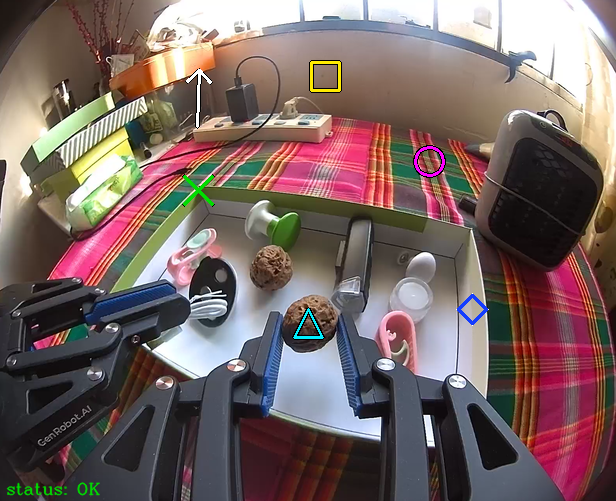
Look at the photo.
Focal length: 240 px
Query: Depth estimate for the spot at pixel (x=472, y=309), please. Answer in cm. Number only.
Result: 12.3
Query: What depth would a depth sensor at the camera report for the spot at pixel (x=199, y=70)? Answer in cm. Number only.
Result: 39.6
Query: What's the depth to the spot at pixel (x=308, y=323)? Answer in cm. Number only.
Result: 10.5
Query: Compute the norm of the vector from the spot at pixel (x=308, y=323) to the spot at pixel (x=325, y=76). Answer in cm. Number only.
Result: 51.7
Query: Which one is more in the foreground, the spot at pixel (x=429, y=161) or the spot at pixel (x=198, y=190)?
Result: spot at pixel (x=198, y=190)
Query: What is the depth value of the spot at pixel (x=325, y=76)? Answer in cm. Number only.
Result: 42.0
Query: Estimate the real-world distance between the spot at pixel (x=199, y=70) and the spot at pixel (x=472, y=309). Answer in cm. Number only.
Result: 63.2
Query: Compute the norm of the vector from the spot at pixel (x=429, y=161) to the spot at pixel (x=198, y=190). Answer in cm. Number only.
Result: 30.0
